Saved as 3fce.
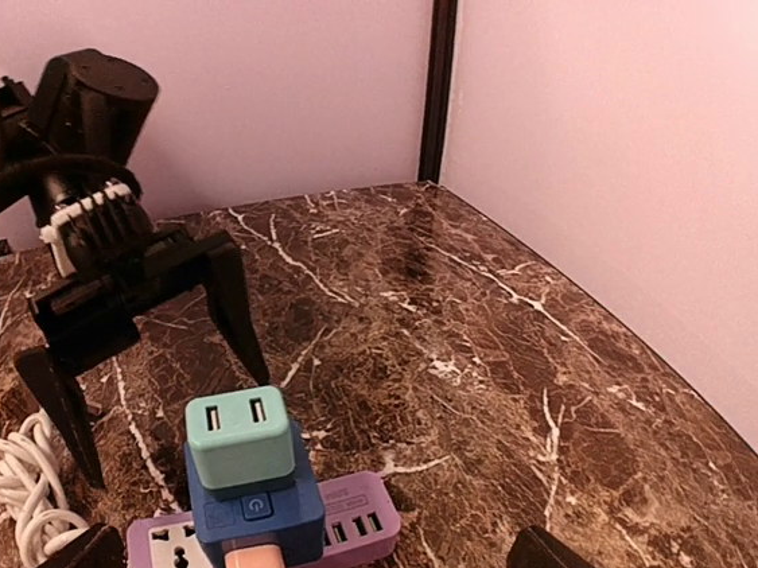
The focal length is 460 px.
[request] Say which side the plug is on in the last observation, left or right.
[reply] Left.
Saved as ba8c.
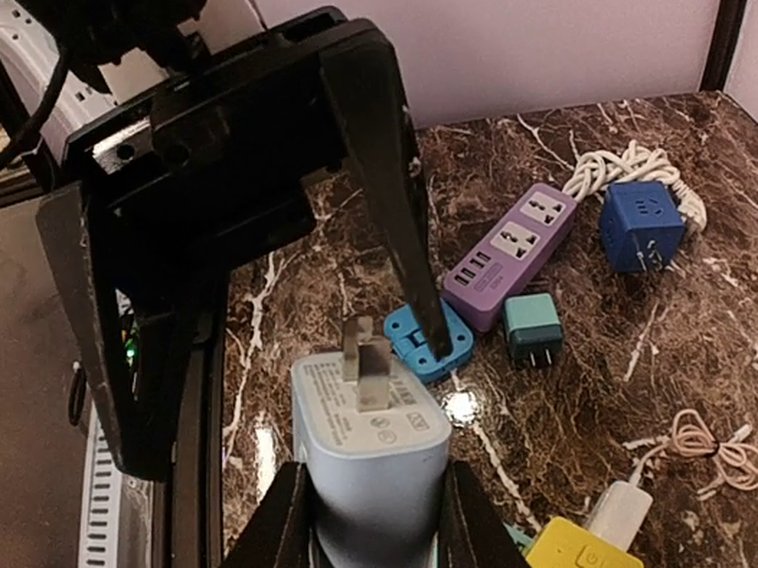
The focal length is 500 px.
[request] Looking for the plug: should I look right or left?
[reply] Right.
